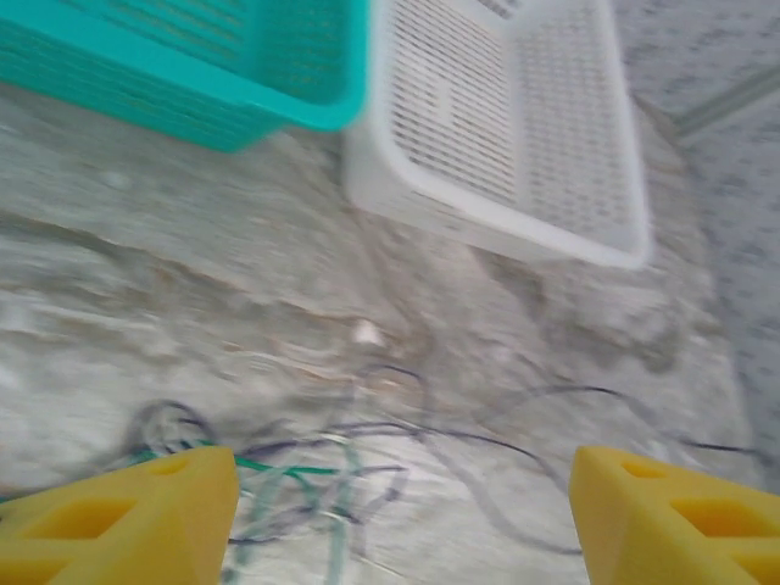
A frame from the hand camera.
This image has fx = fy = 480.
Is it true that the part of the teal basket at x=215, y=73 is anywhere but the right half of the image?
yes

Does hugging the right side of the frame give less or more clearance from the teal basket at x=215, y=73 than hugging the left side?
more

